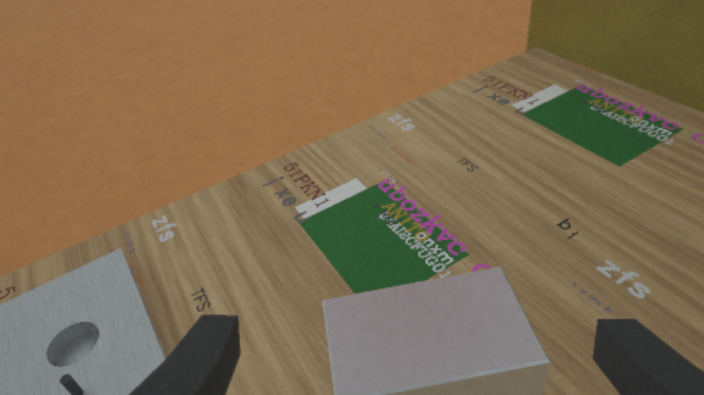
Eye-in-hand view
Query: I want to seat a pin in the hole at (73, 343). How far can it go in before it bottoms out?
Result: Around 0.4 in.
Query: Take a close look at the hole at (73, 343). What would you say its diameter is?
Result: Around 1.1 in.
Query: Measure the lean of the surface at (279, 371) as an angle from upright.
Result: Around 90°.
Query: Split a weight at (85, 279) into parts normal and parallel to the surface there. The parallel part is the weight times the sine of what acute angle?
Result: Around 0°.
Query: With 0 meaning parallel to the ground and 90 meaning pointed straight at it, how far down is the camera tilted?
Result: Around 41°.
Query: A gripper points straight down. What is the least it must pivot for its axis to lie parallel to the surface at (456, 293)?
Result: Around 90°.
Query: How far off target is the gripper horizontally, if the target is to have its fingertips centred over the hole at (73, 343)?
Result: Around 8.2 in.
